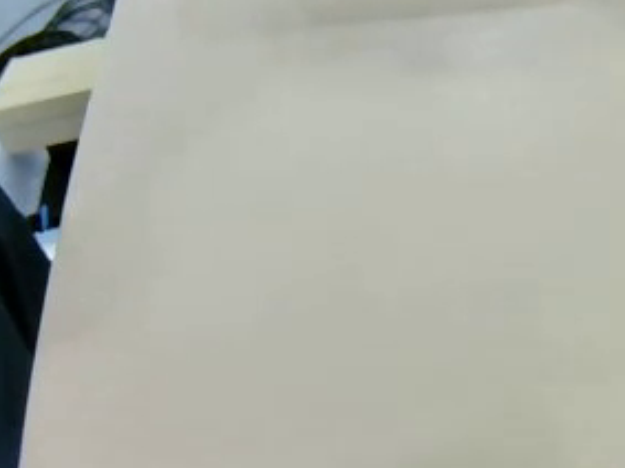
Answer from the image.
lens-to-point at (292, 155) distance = 55.9 centimeters.
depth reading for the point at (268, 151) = 56.5 centimeters.
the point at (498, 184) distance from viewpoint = 51.2 centimeters.
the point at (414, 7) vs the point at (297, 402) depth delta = 15.8 centimeters.
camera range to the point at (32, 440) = 48.0 centimeters.
